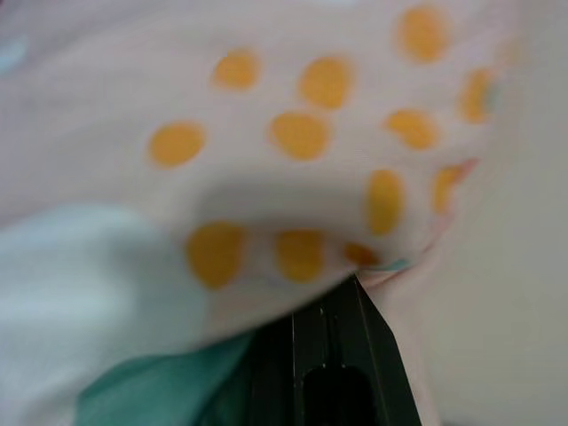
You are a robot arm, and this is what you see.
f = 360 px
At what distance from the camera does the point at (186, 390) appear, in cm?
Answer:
The depth is 6.7 cm.
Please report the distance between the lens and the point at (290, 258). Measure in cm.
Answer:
Depth: 6.9 cm.
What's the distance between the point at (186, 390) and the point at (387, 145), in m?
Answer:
Straight line: 0.061 m.
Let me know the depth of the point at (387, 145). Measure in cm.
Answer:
Roughly 7.2 cm.
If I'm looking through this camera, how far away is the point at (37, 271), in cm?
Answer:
The point at (37, 271) sits about 7.0 cm away.
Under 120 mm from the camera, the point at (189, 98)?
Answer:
yes
